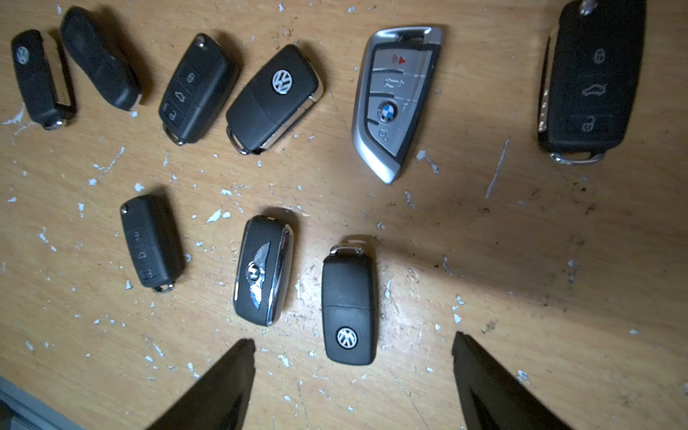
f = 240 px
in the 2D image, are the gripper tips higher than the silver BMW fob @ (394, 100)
No.
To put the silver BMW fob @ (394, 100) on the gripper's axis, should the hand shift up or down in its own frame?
In the gripper's own frame, the vertical direction toward the silver BMW fob @ (394, 100) is up.
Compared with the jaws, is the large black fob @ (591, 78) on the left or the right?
My answer: right.
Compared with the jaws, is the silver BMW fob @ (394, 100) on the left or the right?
My answer: right.
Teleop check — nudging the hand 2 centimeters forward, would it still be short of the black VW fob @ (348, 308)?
Yes
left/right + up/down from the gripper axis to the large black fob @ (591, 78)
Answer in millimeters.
Move the gripper 109 millimeters right and 90 millimeters up.
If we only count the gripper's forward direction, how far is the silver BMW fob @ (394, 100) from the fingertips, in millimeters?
78 millimeters ahead.
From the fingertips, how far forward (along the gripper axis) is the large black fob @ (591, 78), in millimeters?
Roughly 61 millimeters.
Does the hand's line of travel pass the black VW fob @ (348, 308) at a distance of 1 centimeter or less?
No
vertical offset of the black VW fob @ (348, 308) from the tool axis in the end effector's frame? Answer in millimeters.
The TCP, moving up or down in the tool frame to center on the black VW fob @ (348, 308), needs to go 22 millimeters down.
